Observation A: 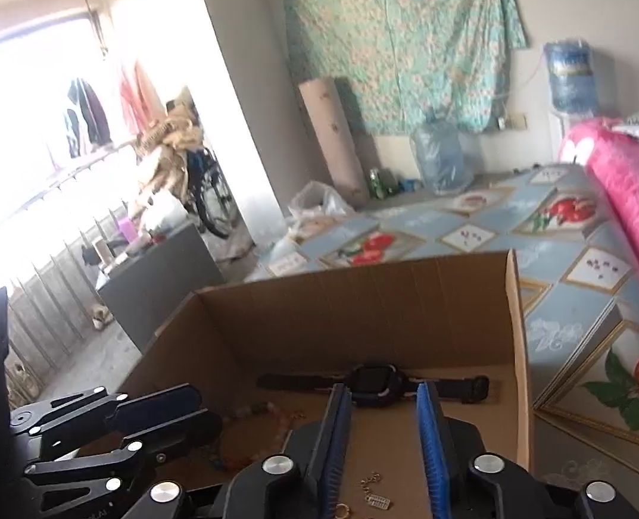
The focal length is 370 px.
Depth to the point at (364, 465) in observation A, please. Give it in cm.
24.8 cm
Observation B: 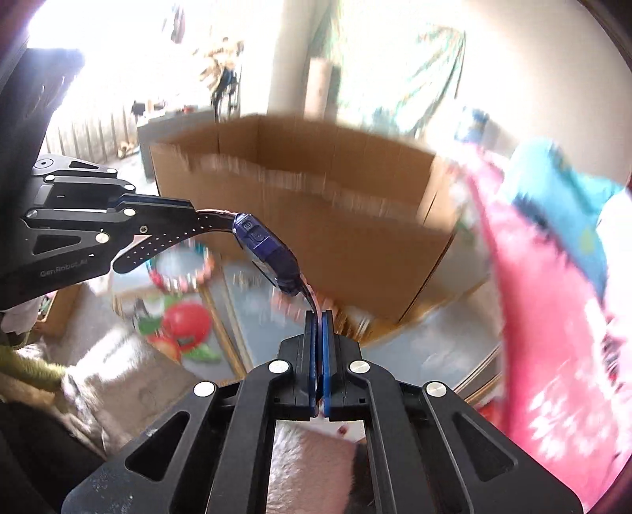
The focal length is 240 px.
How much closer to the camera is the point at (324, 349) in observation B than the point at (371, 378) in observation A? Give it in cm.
22.0 cm
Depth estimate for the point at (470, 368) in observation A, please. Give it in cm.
29.2 cm
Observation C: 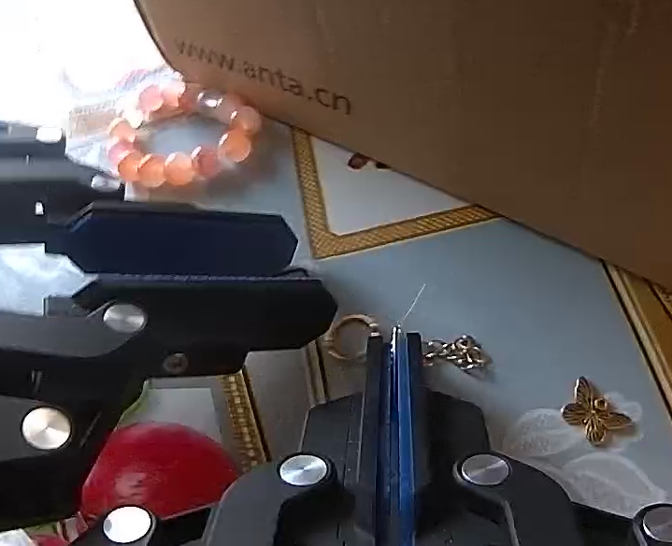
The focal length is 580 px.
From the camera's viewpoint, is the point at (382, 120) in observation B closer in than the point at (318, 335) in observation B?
No
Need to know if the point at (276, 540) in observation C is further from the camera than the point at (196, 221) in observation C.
No
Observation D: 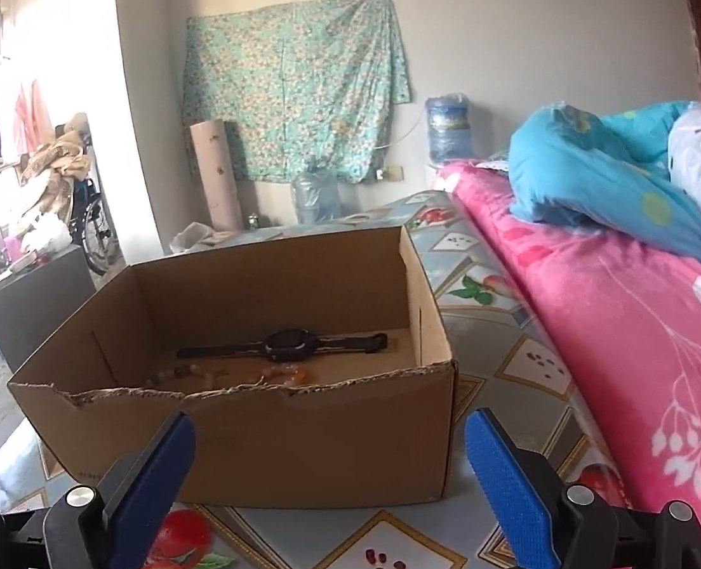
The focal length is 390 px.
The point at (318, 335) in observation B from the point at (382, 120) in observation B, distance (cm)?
199.8 cm
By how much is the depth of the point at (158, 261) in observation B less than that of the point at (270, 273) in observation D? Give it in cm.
16.8 cm
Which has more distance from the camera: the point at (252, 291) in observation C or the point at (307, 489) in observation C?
The point at (252, 291) in observation C
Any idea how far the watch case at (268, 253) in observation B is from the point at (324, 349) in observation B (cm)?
4.9 cm
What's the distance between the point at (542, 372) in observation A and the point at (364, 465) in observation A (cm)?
16.3 cm
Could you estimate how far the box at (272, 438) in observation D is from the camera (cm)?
19.0 cm
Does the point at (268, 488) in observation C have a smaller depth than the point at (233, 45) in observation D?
Yes
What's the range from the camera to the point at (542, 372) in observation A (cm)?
24.6 cm
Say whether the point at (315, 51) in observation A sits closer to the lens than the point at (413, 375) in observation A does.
No
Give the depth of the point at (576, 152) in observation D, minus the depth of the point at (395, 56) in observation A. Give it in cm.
-136.1 cm
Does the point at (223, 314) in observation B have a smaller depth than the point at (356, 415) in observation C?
No
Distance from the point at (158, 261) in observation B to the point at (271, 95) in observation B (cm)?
177.4 cm
